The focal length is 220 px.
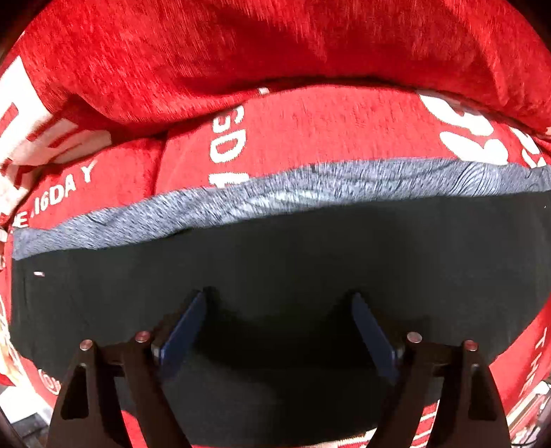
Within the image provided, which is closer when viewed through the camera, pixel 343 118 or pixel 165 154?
pixel 343 118

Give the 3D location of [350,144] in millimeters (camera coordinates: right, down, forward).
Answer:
(56, -61, 150)

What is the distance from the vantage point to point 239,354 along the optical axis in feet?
0.384

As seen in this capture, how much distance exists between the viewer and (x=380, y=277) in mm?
116

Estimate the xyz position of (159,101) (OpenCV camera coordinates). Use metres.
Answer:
(-0.098, -0.105, 0.145)

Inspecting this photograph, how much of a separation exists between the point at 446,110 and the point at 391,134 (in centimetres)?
9.2

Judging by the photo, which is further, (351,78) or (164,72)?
(351,78)

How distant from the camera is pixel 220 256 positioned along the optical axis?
136 millimetres

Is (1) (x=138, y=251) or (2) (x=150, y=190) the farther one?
(2) (x=150, y=190)

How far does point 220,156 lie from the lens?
0.173m

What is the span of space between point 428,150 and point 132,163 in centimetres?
27.3

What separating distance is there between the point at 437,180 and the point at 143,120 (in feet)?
0.815

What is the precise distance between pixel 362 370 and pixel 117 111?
27.5 cm

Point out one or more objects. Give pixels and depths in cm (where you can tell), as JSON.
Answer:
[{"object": "pants", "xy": [276, 254], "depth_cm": 13.0}, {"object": "heathered grey-blue band", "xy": [241, 201]}, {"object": "red blanket", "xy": [312, 127], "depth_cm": 15.8}]

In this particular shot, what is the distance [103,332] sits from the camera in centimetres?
12.7

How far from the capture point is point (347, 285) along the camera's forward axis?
0.118 meters

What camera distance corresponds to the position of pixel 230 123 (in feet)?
0.587

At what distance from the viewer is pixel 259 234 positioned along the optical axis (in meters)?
0.134
